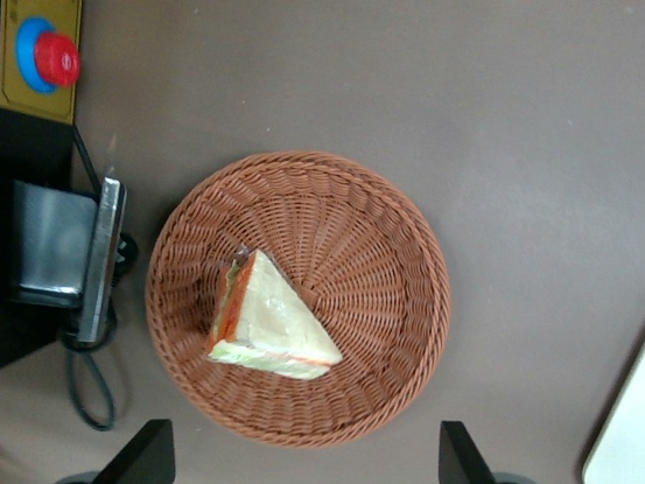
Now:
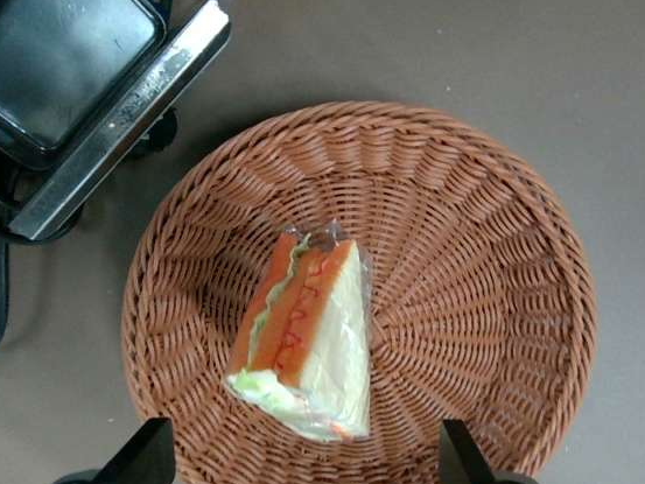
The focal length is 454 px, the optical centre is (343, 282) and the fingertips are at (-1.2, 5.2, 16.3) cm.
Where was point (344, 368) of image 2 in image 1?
[281, 322]
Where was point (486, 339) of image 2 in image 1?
[391, 287]
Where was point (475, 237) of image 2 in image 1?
[364, 220]
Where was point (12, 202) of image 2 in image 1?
[76, 330]
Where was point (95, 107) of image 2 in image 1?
[88, 258]
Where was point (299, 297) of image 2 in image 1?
[234, 297]
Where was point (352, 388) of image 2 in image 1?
[297, 332]
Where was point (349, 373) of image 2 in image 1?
[288, 324]
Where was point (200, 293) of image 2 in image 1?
[200, 327]
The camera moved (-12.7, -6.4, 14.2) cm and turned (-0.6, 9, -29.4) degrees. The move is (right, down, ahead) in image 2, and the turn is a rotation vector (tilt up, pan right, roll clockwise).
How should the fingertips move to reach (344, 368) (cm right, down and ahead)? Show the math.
In image 1: (281, 322)
Lens distortion: small
Without the rotation = (281, 322) rotated by (0.6, -9, 29.4) degrees = (198, 264)
Shift in x = 198 - 344 = -146 px
Pixels from centre = 198 - 343 = -145 px
Depth = (focal length · move right - pixels from centre · move ahead) / shift = (454 · (-12.7) - (-145) · 14.2) / (-146) = (-5765.8 - (-2059)) / (-146) = -3706.8 / (-146) = 25.4 cm
Right of the camera = (x - centre x) · depth / focal length = (344 - 343) · 25.4 / 454 = 0.1 cm
Down from the camera = (y - centre y) · depth / focal length = (368 - 282) · 25.4 / 454 = 4.8 cm
From the fingertips = (right, down, depth) - fingertips = (0.1, 4.8, 25.4) - (-1.2, 5.2, 16.3) = (1.3, -0.4, 9.1) cm
Between the fingers? no
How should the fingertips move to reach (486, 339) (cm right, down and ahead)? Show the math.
In image 1: (391, 287)
Lens distortion: small
Without the rotation = (391, 287) rotated by (0.6, -9, 29.4) degrees = (315, 287)
Shift in x = 315 - 486 = -171 px
Pixels from centre = 315 - 343 = -28 px
Depth = (focal length · move right - pixels from centre · move ahead) / shift = (454 · (-12.7) - (-28) · 14.2) / (-171) = (-5765.8 - (-397.6)) / (-171) = -5368.2 / (-171) = 31.4 cm
Right of the camera = (x - centre x) · depth / focal length = (486 - 343) · 31.4 / 454 = 9.9 cm
Down from the camera = (y - centre y) · depth / focal length = (339 - 282) · 31.4 / 454 = 3.9 cm
From the fingertips = (right, down, depth) - fingertips = (9.9, 3.9, 31.4) - (-1.2, 5.2, 16.3) = (11.1, -1.3, 15.1) cm
Between the fingers? no
